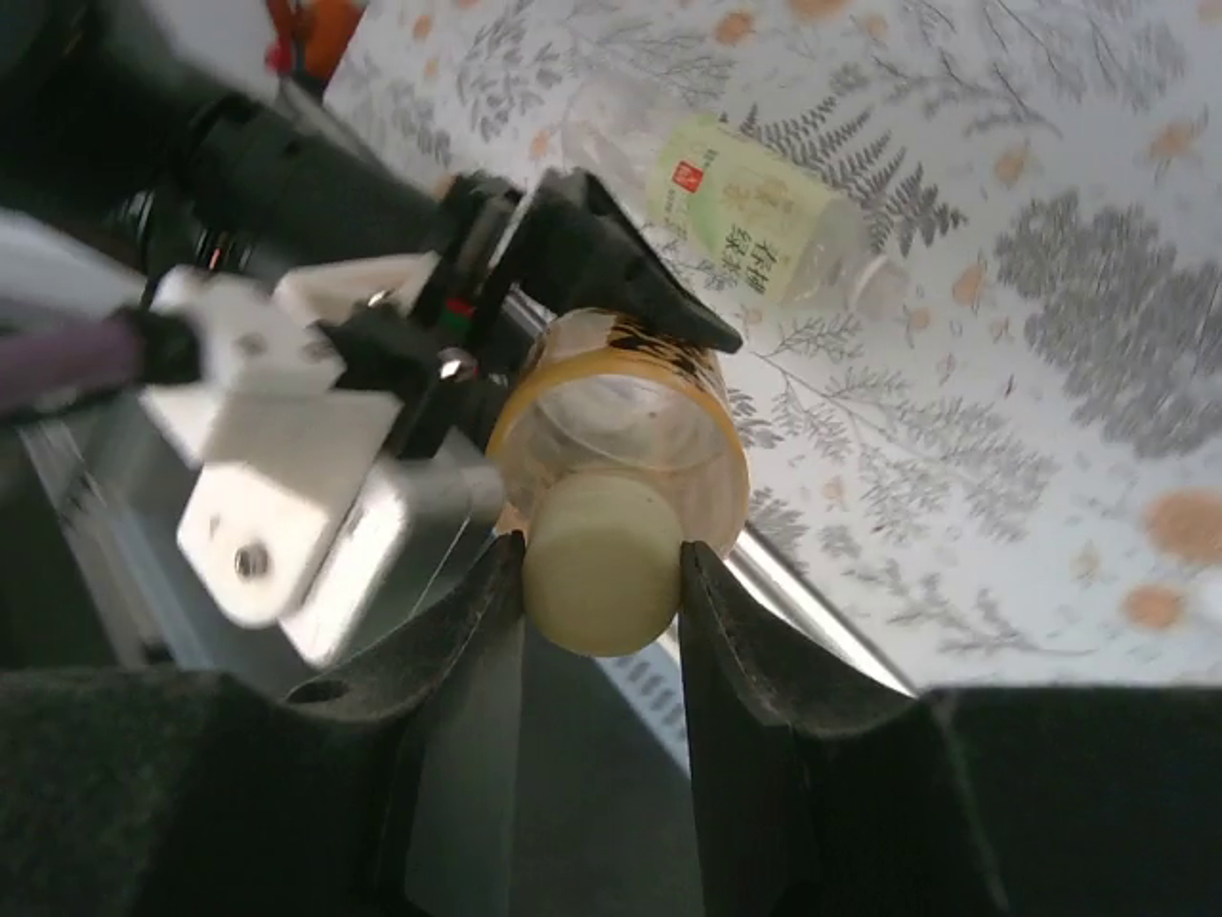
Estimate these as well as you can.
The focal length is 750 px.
Prompt: Locate the pale green label in 3D relative to the camera. Output x, y, z in cm, where the axes are x right, y down, z forward.
Response: [6.9, -12.1, 36.7]

